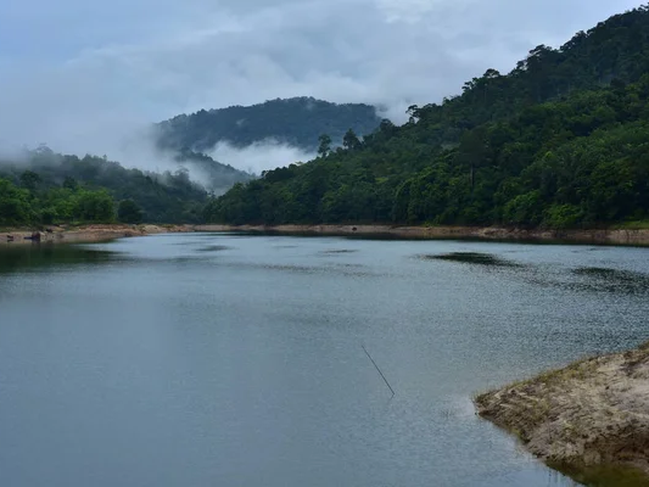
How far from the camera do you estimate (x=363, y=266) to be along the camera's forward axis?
6061 cm

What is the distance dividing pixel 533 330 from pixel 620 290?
13398 mm

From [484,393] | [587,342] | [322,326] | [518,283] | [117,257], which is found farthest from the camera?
[117,257]

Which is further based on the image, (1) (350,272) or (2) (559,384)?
(1) (350,272)

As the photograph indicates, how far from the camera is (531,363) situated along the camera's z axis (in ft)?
76.9

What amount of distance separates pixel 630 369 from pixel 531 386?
8.16 feet

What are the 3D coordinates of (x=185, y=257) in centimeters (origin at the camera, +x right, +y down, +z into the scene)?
(-1539, 155, 7701)

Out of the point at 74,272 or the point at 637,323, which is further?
the point at 74,272

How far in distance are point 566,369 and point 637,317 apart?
14.1m

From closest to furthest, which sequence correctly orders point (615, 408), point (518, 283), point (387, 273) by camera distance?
point (615, 408), point (518, 283), point (387, 273)

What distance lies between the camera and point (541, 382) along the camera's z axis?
1838 centimetres

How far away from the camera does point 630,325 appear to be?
29.4 metres

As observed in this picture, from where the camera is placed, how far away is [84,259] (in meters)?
71.9

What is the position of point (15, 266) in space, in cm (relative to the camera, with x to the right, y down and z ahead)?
(-2807, 205, 6313)

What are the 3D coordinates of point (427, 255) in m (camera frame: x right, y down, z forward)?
(10.73, 1.20, 71.89)

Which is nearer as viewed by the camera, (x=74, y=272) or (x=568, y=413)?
(x=568, y=413)

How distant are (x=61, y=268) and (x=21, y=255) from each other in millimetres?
21303

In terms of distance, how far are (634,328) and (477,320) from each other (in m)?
6.62

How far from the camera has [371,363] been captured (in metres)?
24.1

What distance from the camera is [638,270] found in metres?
48.4

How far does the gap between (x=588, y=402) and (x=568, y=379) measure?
202cm

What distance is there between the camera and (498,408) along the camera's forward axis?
18.0 metres

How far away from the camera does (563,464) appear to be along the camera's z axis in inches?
582
